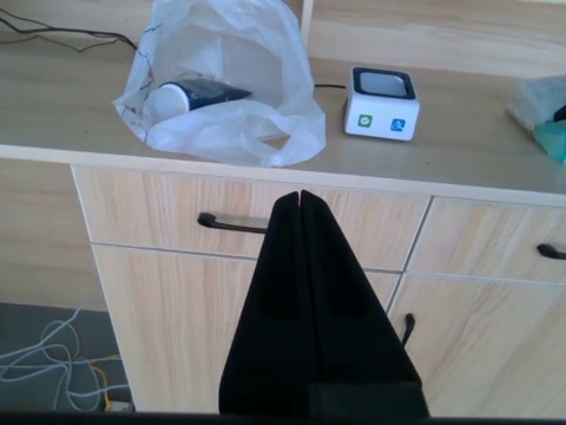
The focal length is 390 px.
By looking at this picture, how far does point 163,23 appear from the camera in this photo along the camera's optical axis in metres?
0.541

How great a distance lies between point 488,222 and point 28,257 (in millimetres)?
1336

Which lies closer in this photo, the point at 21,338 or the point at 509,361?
the point at 509,361

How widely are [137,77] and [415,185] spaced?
38.2 cm

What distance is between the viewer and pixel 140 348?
2.287ft

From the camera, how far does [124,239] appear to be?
544mm

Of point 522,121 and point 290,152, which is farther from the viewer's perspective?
point 522,121

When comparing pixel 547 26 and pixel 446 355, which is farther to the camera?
pixel 547 26

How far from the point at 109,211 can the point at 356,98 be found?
1.196ft

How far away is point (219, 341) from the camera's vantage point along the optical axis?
672 millimetres

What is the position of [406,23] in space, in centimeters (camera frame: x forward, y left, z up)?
(80.5, -25.4, 38.2)

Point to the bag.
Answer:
(219,82)

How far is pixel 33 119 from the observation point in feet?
1.726

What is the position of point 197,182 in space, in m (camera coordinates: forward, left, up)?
(0.485, 0.102, 0.035)

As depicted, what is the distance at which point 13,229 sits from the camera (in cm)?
118.9

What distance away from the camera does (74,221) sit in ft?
3.796

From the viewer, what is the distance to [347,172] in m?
0.472

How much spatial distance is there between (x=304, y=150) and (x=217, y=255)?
8.12 inches
